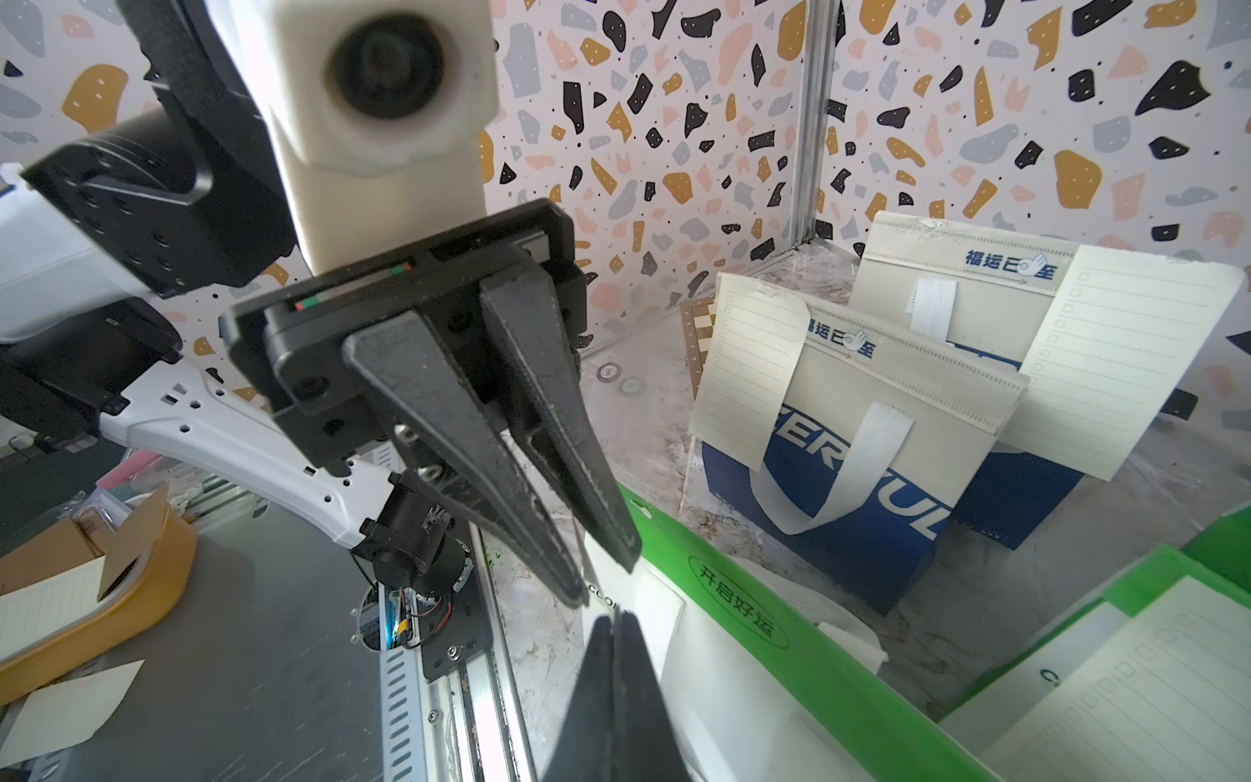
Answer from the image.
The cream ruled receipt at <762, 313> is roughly 68 mm across.
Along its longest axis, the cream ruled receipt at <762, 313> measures 135 mm.
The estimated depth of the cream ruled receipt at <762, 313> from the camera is 324 mm.
